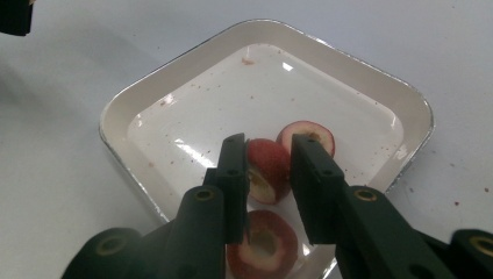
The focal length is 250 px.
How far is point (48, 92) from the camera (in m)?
0.19
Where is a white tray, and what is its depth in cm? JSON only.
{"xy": [264, 78], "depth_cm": 18.1}
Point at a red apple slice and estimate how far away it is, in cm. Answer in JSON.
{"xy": [261, 258], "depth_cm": 9.6}
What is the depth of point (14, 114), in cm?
17.9
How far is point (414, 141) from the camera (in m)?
0.13
